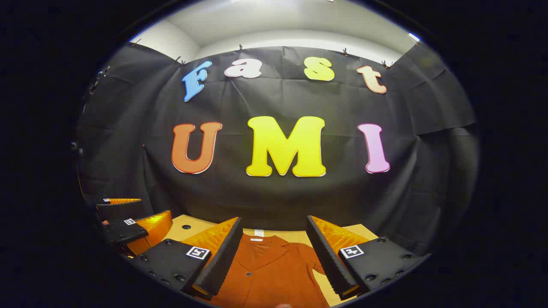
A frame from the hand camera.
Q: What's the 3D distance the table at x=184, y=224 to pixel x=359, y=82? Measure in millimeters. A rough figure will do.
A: 1462
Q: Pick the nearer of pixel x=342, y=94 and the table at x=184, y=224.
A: table at x=184, y=224
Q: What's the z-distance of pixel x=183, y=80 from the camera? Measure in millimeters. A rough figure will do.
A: 668
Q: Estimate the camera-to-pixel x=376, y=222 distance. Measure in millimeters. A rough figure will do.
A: 584
